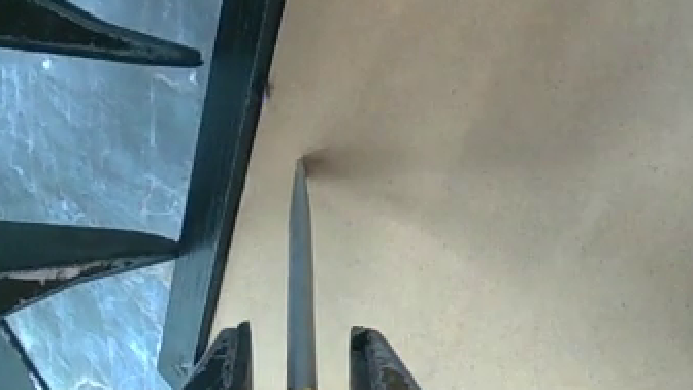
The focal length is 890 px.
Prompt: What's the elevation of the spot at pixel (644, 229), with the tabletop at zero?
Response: about 0.0in

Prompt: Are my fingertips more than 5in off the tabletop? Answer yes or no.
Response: no

